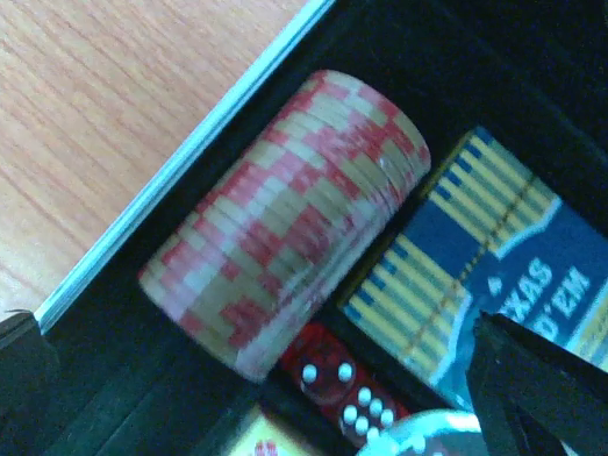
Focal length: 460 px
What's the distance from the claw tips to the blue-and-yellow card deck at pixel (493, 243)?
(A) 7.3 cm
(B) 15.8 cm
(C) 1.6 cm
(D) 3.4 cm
(A)
